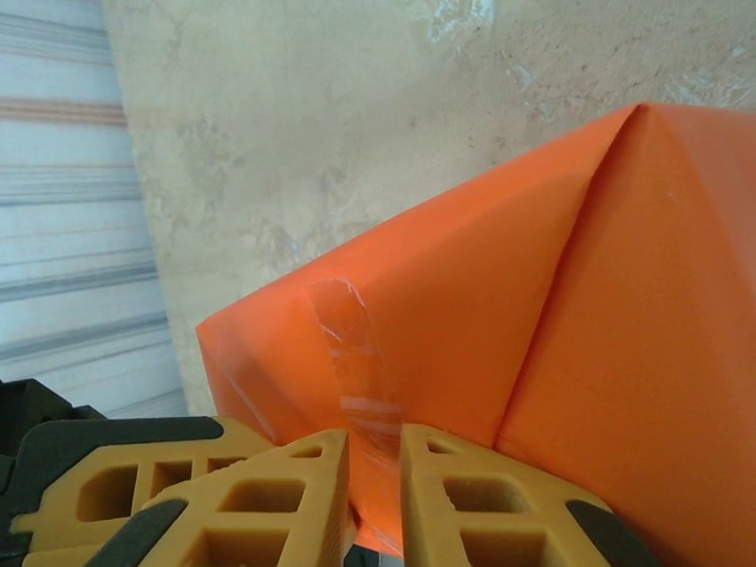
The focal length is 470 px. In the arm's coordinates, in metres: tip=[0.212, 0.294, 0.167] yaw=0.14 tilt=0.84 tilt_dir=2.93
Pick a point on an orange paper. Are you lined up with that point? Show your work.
Orange paper: pixel (662, 295)
Spot straight below the gripper: (386, 444)
Offset right in the image ≈ 0.045 m
Offset up in the image ≈ 0.039 m
Image right, in the arm's axes = (cos(yaw), sin(yaw)) = (cos(0.14), sin(0.14)) = (0.990, 0.140)
Image up, in the arm's axes = (-sin(yaw), cos(yaw)) = (-0.140, 0.990)
Move = offset right × image right + offset up × image up = 0.045 × (0.990, 0.140) + 0.039 × (-0.140, 0.990) = (0.039, 0.045) m
Goal = tip + move = (0.212, 0.294) + (0.039, 0.045) = (0.251, 0.339) m
Length of the move = √(0.039² + 0.045²) = 0.060 m
Lined up (within 0.02 m)? 0.060 ≥ 0.02, so no
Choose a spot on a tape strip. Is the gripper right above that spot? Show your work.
Tape strip: pixel (350, 344)
Spot straight below the gripper: (386, 444)
Offset right in the image ≈ -0.008 m
Offset up in the image ≈ 0.020 m
Image right, in the arm's axes = (cos(yaw), sin(yaw)) = (cos(0.14), sin(0.14)) = (0.990, 0.140)
Image up, in the arm's axes = (-sin(yaw), cos(yaw)) = (-0.140, 0.990)
Move = offset right × image right + offset up × image up = -0.008 × (0.990, 0.140) + 0.020 × (-0.140, 0.990) = (-0.011, 0.019) m
Goal = tip + move = (0.212, 0.294) + (-0.011, 0.019) = (0.201, 0.313) m
Length of the move = √((-0.011)² + 0.019²) = 0.022 m
Lined up (within 0.02 m)? 0.022 ≥ 0.02, so no
